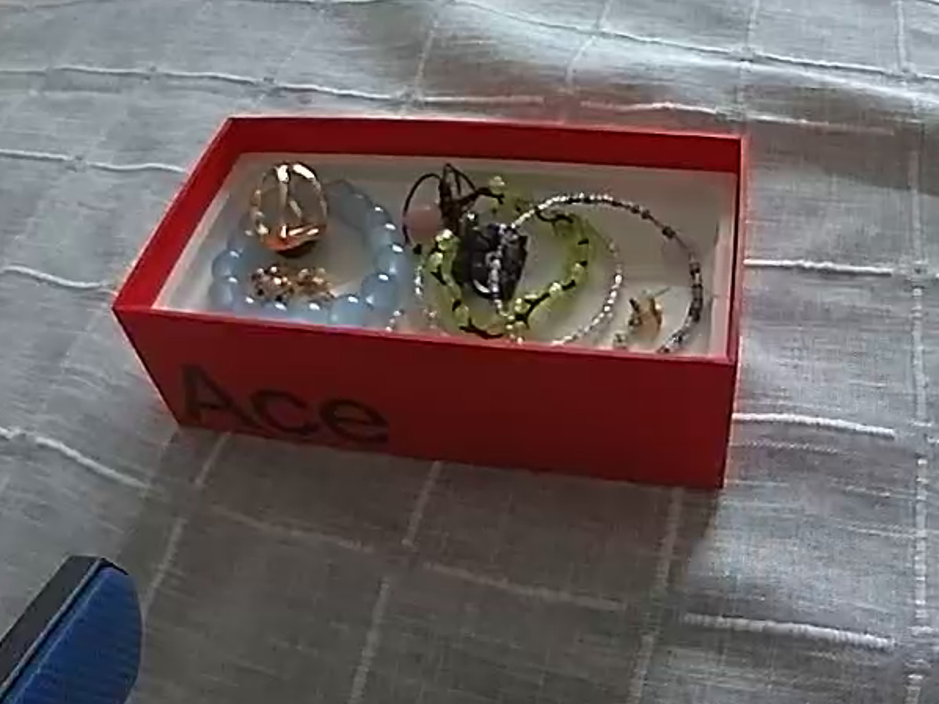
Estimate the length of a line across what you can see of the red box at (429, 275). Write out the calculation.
Physical size ≈ 11.0 cm
Edge pixels: (417, 456), (440, 118)
Apparent size = √((440 − 417)² + (456 − 118)²) = 339 px
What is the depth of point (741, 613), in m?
0.246
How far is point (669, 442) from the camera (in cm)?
26.1
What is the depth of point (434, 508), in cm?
27.7
